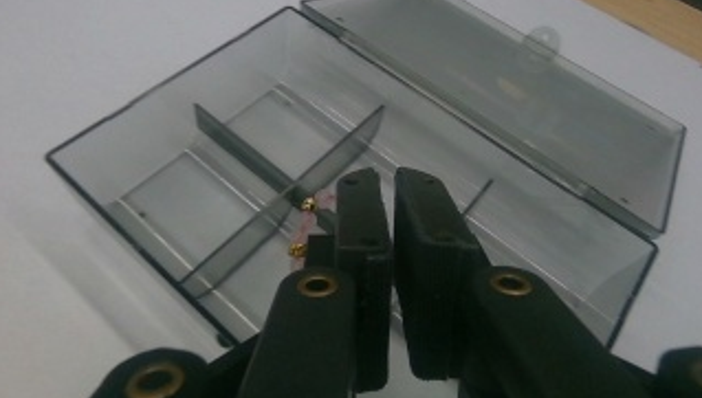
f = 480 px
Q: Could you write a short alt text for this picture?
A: A black robotic gripper reaches over an open, transparent divided box on a white surface.
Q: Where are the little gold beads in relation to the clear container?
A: The gold beads are inside the clear container, near its dividers.
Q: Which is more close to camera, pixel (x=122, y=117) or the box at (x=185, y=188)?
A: Pixel (x=122, y=117)
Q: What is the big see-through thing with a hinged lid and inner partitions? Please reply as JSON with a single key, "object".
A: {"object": "plastic compartment box"}
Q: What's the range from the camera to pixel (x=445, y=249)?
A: 73mm
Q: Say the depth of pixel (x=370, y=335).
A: 77mm
